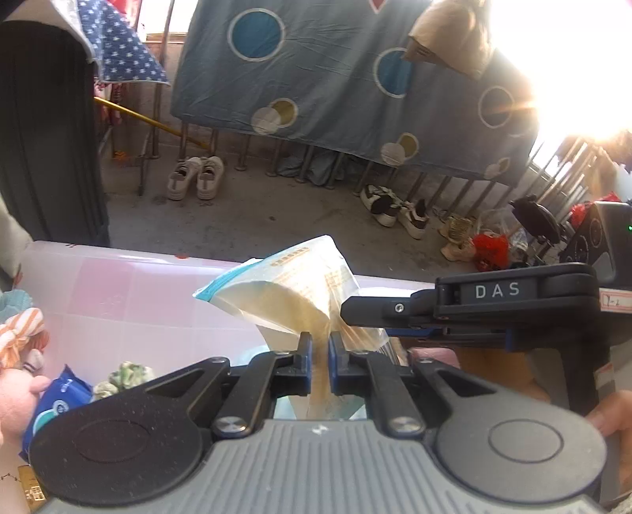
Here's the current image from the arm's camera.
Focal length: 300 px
Looking at the spot at pixel (227, 463) and the spot at pixel (153, 359), the camera sits closer to the spot at pixel (227, 463).
In camera coordinates, the spot at pixel (510, 132) has a depth of 47.0 inches.
The distance from the camera to the spot at pixel (400, 149) is 50.9 inches.
The distance between the lens and the spot at pixel (377, 63) is 38.7 inches.
The depth at the spot at pixel (467, 143) is 49.6 inches.
The image puts the spot at pixel (538, 99) at a depth of 40.4 inches.
The real-world distance between the spot at pixel (510, 132) and the spot at pixel (377, 63) is approximately 31.6 inches.
